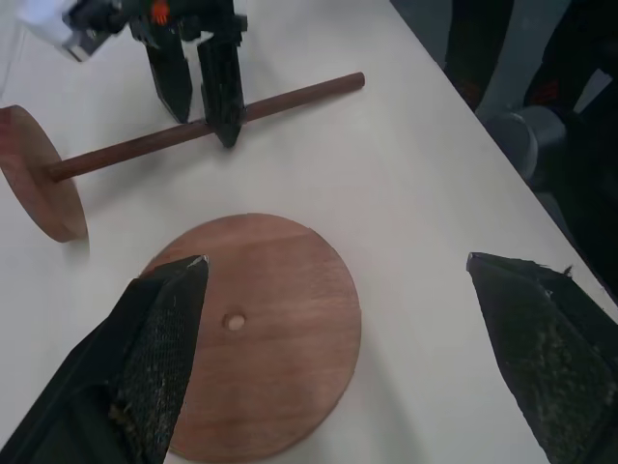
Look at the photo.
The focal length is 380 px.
In this image, the depth of the spot at pixel 312,101 is roughly 295 millimetres.
The vector from the spot at pixel 304,124 to the spot at pixel 122,275 has a length of 171 millimetres.
The distance between the lens and the spot at pixel 122,275 is 253 millimetres.
The camera sees the spot at pixel 352,125 at a depth of 288 millimetres.
